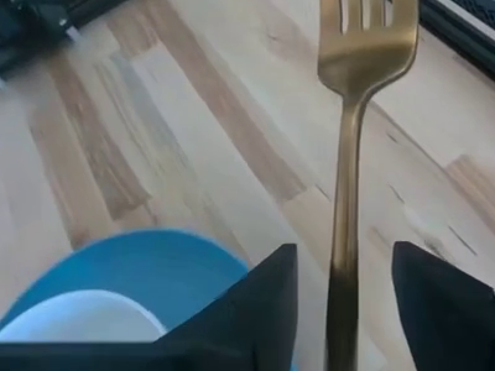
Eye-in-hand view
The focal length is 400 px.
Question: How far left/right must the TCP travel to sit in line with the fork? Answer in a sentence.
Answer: To be in line with the fork, the fingertips should slide 4 millimeters right.

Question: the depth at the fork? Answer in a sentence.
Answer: Relative to the camera, the fork sits at a depth of 102 millimeters.

